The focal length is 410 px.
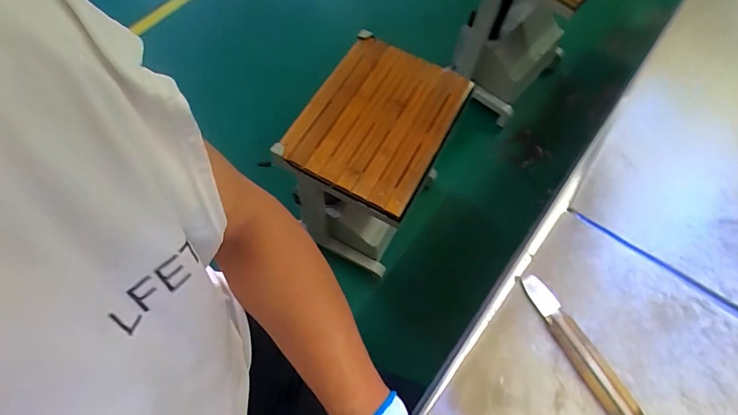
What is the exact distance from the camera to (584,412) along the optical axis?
390 mm

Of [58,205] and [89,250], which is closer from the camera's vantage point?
[58,205]

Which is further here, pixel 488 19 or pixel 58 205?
pixel 488 19

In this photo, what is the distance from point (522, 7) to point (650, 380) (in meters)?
1.251

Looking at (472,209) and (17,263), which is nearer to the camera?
(17,263)

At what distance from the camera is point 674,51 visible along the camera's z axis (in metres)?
0.640

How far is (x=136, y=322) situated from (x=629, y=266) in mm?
489

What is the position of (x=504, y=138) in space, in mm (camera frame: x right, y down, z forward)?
(492, -252, 1477)

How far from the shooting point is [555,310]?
0.418 meters

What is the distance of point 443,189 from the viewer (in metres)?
1.445

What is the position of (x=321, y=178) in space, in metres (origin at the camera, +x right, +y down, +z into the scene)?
(-0.091, -0.055, 0.778)

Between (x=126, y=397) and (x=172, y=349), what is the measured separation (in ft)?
0.159

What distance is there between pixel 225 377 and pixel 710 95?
0.711m

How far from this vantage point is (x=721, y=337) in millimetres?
426

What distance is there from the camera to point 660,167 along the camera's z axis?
509mm

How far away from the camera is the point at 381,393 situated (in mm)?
360

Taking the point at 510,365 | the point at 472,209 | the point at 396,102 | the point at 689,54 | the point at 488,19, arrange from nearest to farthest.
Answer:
1. the point at 510,365
2. the point at 689,54
3. the point at 396,102
4. the point at 488,19
5. the point at 472,209

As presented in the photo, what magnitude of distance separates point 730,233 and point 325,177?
0.596 m

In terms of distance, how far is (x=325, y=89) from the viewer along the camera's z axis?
88.7 centimetres

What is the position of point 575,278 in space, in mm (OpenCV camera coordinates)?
(226, 78, 445)

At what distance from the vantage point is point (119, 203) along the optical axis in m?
0.240

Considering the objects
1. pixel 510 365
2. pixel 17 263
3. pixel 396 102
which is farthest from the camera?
pixel 396 102

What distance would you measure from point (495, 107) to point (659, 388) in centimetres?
107.1
